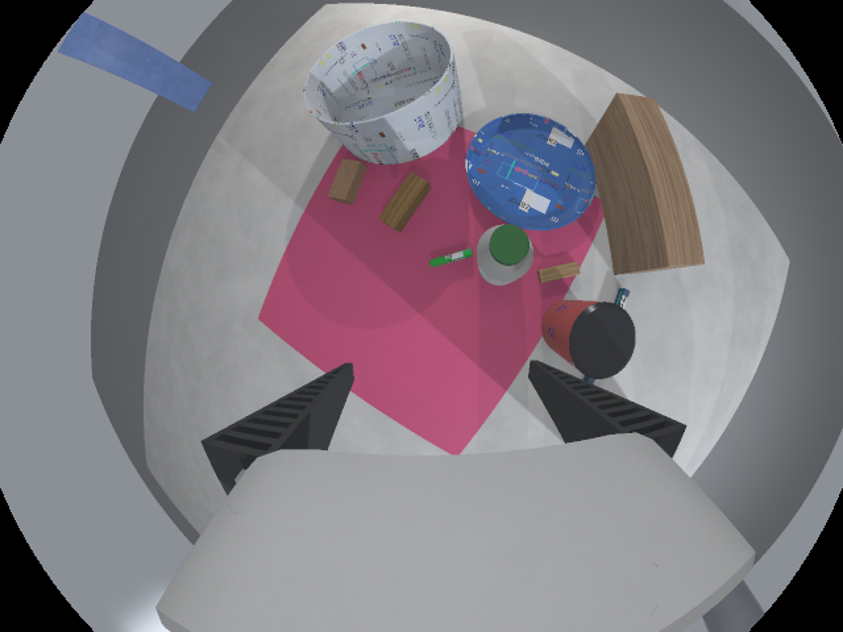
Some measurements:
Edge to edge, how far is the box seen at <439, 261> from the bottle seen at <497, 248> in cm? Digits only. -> 0.7
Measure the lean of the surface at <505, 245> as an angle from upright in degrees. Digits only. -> 90
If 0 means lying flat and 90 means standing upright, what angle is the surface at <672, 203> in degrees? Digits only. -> 0
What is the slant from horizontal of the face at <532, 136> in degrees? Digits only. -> 0
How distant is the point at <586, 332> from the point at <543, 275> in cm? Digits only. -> 12.5
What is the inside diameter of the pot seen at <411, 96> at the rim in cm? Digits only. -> 18.2
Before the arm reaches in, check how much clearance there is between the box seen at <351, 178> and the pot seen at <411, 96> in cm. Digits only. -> 0.9
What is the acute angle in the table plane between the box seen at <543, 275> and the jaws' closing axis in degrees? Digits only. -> 13
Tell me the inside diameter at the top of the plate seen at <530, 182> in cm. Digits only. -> 16.3
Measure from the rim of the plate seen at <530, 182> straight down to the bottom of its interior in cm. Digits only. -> 1.3
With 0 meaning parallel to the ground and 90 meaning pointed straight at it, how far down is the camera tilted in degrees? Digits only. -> 77
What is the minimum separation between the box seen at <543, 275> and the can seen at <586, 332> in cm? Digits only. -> 2.6
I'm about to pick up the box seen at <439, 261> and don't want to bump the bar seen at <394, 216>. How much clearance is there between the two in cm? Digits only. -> 5.6
